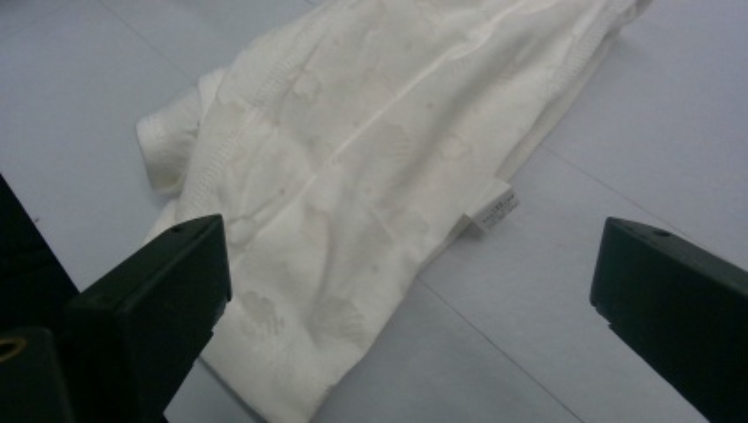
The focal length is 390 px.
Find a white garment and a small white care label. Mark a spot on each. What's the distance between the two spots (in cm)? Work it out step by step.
White garment: at (341, 141), depth ≈ 16.2 cm
Small white care label: at (496, 201), depth ≈ 15.5 cm
Offset in the image plane ≈ 6.8 cm
Depth offset = 16.2 - 15.5 = 0.7 cm
Total distance = √(offset in the image plane² + depth offset²) = √(6.8² + 0.7²) = 6.8 cm
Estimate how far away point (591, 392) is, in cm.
14.1
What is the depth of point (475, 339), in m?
0.152
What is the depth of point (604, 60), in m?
0.209
